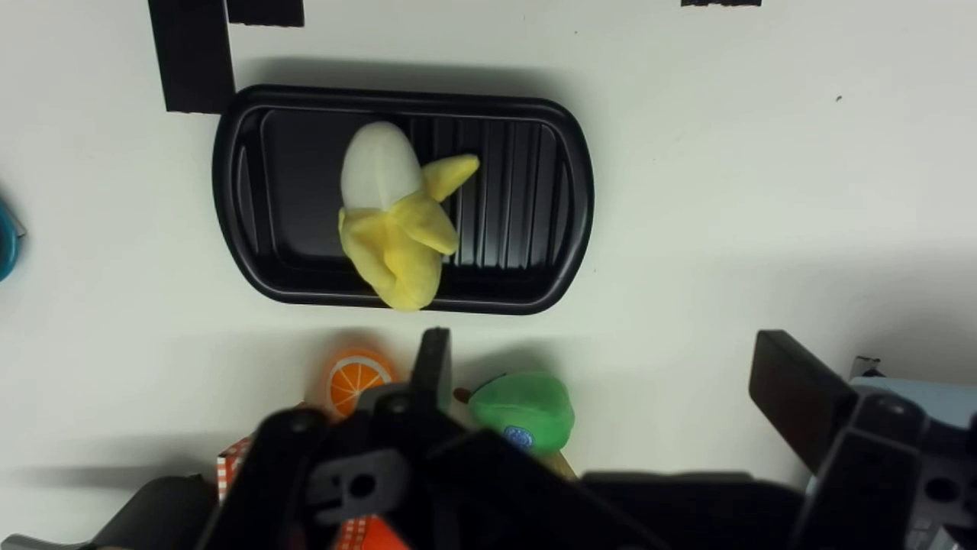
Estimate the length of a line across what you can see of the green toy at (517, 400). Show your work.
Physical size ≈ 7.2 cm
Edges: (488, 382), (569, 433)
Size in the image = sqrt((569 - 488)^2 + (433 - 382)^2) = 96 px
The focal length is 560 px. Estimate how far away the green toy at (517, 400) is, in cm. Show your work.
Depth = focal length * physical size / size in the image = 560 * 7.2 / 96 = 42.0 cm
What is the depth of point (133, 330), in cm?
45.6
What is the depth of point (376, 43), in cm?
37.4
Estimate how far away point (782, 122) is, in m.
0.387
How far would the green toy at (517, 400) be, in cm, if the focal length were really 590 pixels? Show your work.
Depth = focal length * physical size / size in the image = 590 * 7.2 / 96 = 44.2 cm
